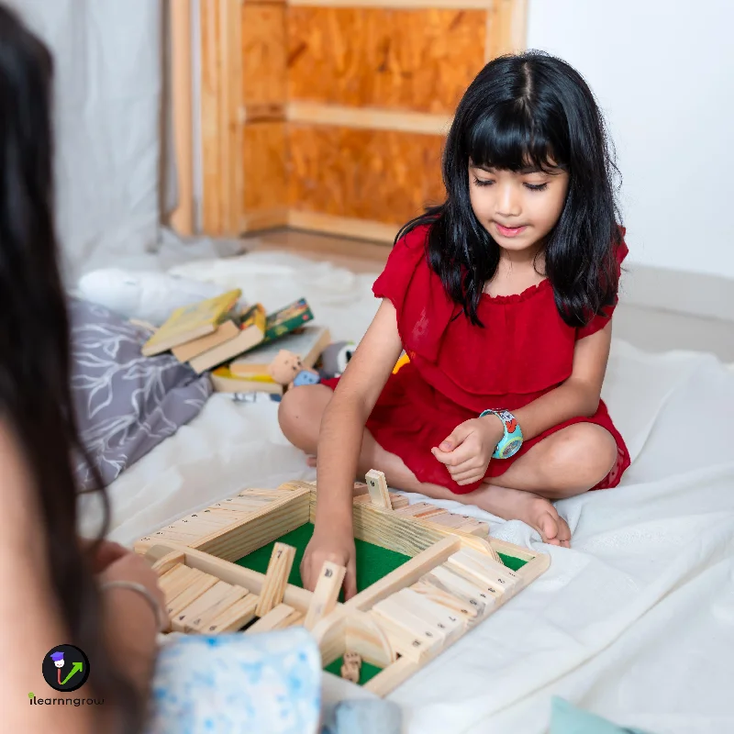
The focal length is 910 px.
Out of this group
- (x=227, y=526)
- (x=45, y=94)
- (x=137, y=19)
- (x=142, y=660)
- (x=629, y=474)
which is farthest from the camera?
(x=137, y=19)

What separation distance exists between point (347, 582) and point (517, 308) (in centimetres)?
43

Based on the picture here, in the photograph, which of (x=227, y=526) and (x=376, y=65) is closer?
(x=227, y=526)

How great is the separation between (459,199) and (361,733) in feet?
2.11

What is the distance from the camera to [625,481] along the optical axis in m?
1.27

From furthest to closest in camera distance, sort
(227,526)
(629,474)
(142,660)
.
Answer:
(629,474) > (227,526) > (142,660)

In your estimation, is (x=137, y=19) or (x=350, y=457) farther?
(x=137, y=19)

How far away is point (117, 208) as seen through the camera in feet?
8.51

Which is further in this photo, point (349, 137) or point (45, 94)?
point (349, 137)

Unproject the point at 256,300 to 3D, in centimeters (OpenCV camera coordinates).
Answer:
(-25, -15, 206)

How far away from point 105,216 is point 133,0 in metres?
0.59

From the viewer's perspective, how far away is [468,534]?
0.96 m

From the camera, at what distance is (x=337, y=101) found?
3.15 m

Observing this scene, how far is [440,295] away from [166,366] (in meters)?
0.56

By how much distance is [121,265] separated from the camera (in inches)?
94.2

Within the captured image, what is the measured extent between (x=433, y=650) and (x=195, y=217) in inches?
95.4

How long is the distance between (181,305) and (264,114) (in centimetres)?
154

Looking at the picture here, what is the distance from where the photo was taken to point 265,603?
2.72ft

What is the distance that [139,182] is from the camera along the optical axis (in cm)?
264

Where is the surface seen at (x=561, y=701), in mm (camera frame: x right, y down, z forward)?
(151, 260, 709)

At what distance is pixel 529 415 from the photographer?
1.10 m

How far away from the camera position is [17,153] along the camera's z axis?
426 millimetres

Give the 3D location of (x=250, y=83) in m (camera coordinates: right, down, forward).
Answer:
(-0.39, -0.94, 3.03)
